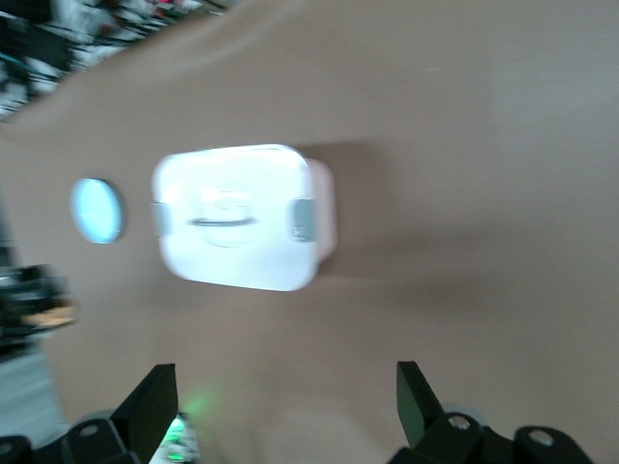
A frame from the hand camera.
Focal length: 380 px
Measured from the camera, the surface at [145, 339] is 42.3 inches away.
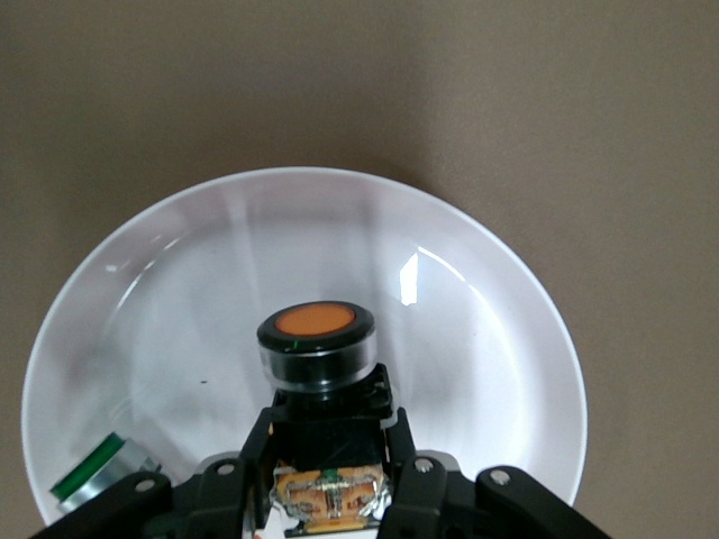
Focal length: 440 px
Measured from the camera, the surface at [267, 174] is 5.0 inches away.
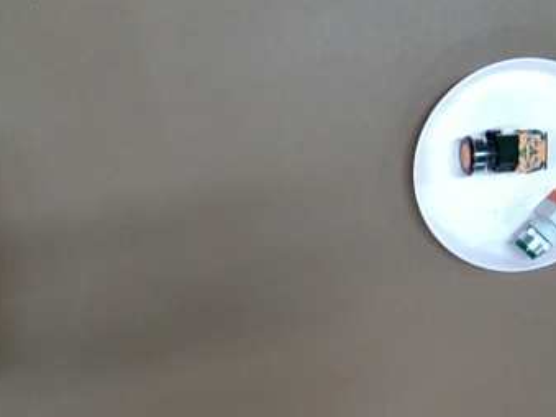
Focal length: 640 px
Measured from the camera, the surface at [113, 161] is 22.7 inches away.
